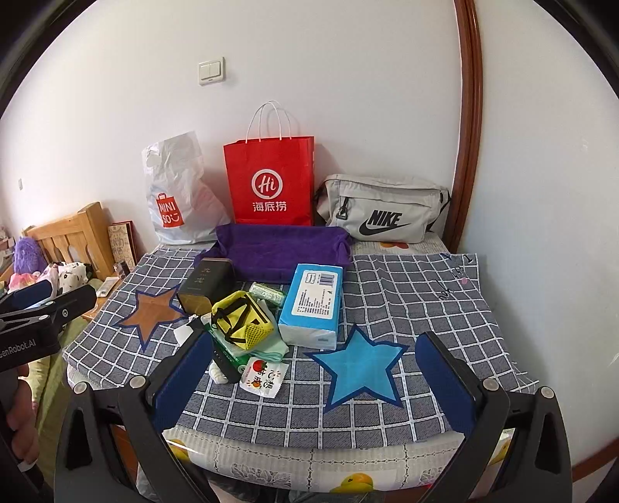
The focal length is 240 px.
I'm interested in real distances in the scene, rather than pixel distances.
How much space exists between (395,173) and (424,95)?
28.9 centimetres

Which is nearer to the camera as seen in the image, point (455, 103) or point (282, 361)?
point (282, 361)

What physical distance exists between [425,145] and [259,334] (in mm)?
714

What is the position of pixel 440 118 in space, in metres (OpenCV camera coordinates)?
(0.399, -0.461, 0.577)

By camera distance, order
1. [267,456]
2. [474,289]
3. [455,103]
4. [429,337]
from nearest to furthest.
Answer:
[429,337] → [267,456] → [474,289] → [455,103]

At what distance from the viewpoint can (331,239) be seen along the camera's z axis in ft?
2.09

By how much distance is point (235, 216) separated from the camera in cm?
67.6

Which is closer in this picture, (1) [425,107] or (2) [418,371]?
(2) [418,371]

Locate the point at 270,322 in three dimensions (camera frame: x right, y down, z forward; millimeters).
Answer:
(-69, 92, 362)

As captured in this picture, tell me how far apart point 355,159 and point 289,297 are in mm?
498

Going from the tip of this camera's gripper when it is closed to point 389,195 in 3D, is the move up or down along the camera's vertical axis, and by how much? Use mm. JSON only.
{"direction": "up", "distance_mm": 220}

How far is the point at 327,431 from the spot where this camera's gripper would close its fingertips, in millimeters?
222

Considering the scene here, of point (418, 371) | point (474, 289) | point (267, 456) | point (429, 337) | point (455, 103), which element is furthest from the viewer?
point (455, 103)

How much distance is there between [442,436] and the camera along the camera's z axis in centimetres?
23.3

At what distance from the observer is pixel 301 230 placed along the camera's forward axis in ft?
2.15

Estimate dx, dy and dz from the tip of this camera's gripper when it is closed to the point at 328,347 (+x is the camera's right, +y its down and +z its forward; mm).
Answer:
(21, 100, 242)

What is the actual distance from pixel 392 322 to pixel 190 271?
18.95 inches

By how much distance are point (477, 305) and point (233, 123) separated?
824mm

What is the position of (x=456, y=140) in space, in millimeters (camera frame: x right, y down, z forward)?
(468, -405, 609)

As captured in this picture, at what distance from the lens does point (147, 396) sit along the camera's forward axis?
0.06 meters

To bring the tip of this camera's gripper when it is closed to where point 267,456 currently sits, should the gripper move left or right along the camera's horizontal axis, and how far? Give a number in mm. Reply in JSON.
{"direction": "left", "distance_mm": 62}

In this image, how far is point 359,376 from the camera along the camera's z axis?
0.33 m

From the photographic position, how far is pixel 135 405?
49 millimetres

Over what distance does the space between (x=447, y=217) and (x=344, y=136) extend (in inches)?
18.25

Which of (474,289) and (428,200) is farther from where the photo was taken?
(428,200)

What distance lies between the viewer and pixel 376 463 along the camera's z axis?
0.22 meters

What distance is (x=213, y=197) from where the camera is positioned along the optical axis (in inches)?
24.65
